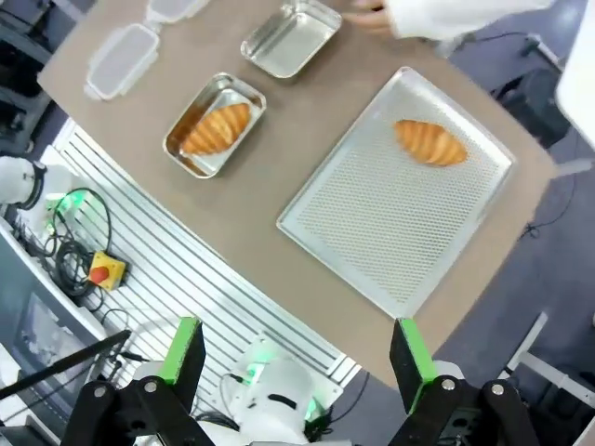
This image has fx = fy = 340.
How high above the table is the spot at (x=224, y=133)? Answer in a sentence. It's 0.035 meters up.
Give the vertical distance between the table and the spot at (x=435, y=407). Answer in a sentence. Its height is 0.526 meters.
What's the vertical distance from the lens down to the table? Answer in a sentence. The camera is at 0.613 meters.
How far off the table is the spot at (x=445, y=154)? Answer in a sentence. It's 0.040 meters up.
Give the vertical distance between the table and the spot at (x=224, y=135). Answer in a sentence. Its height is 0.032 meters.
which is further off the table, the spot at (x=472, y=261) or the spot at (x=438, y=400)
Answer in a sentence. It's the spot at (x=438, y=400).
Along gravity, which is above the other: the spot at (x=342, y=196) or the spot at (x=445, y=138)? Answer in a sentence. It's the spot at (x=445, y=138).
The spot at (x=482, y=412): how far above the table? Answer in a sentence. It's 0.529 meters up.
